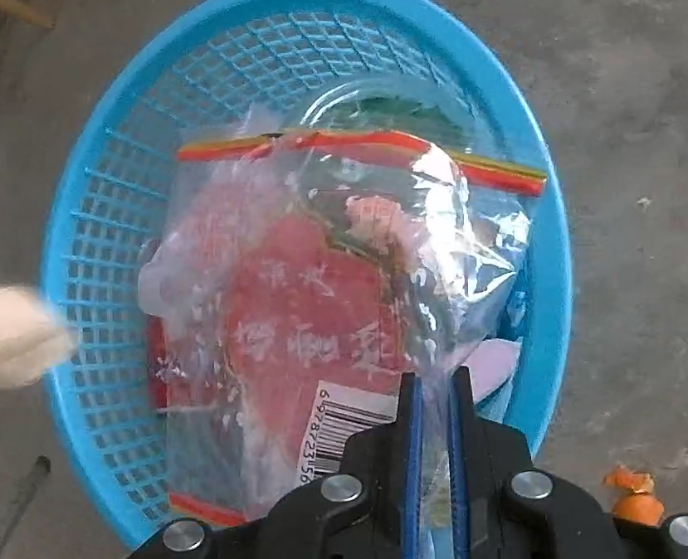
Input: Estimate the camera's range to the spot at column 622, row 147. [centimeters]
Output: 29.8 centimeters or so.
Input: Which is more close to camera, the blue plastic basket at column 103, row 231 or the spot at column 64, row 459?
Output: the blue plastic basket at column 103, row 231
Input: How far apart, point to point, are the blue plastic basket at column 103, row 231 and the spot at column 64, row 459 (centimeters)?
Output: Around 48.7 centimeters, point to point.
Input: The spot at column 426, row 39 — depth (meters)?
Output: Close to 0.142 meters.
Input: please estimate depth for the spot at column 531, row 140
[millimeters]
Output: That's 124 millimeters.
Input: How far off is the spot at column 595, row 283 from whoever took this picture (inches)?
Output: 11.9 inches, roughly.
